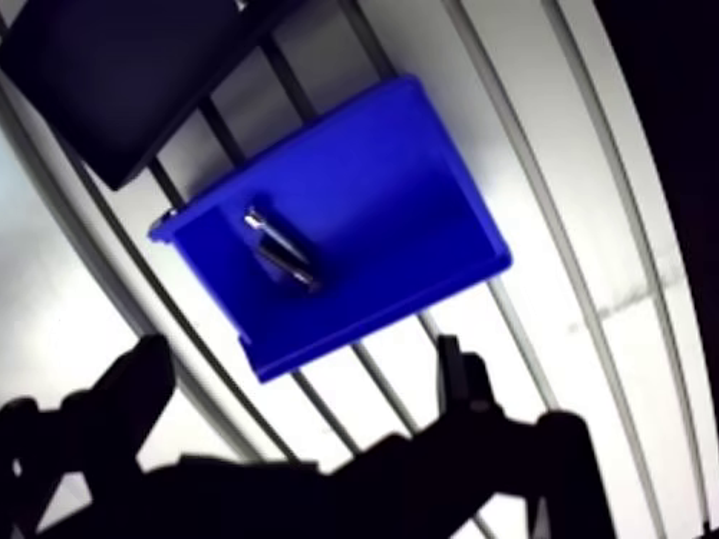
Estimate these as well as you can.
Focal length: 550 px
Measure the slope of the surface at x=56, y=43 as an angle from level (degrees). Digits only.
3
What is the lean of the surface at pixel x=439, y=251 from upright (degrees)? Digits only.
3
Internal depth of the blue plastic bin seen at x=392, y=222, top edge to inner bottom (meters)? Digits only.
0.072
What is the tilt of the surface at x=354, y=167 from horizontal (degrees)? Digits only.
2
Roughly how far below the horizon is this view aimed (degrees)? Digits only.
66
